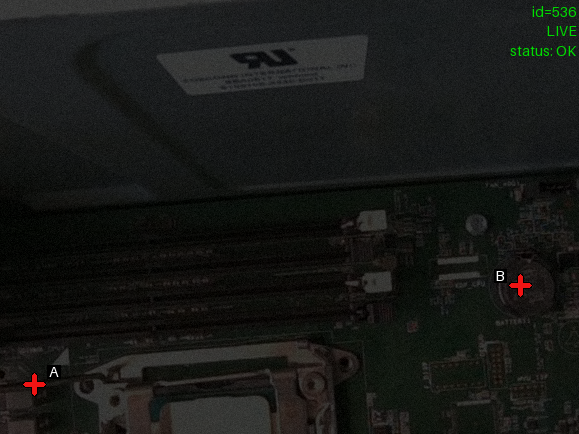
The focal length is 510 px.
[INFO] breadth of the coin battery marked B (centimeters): 2.3
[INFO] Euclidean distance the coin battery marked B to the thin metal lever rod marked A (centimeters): 17.2
